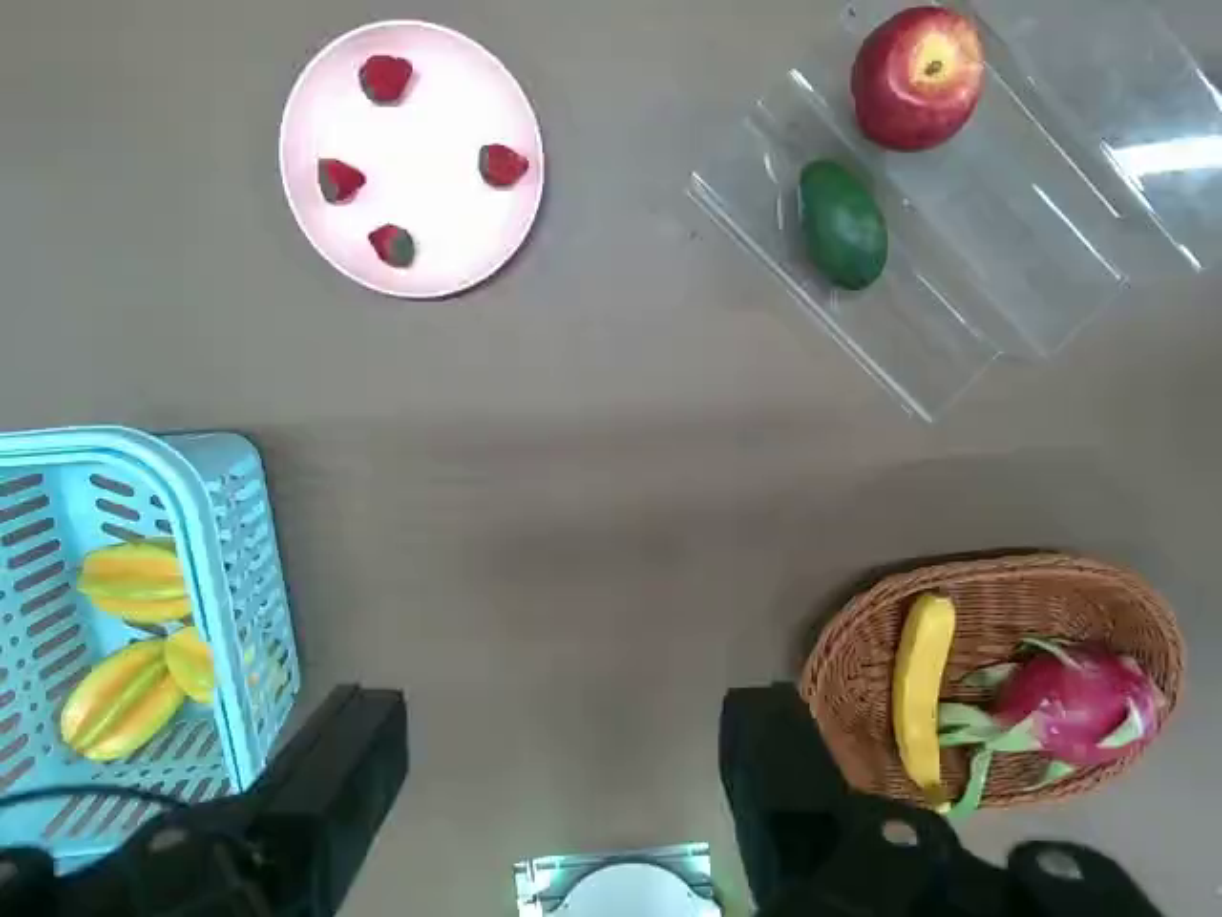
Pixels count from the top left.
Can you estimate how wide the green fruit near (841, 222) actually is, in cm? Something like 6.1 cm.
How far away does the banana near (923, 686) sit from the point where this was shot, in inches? It's 25.7 in away.
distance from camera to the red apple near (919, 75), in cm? 43.4 cm from the camera.
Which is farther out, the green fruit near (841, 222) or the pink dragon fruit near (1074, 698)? That would be the pink dragon fruit.
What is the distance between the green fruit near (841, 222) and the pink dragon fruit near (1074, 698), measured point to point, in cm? About 44.2 cm apart.
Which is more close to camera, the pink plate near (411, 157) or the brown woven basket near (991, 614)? The pink plate, it seems.
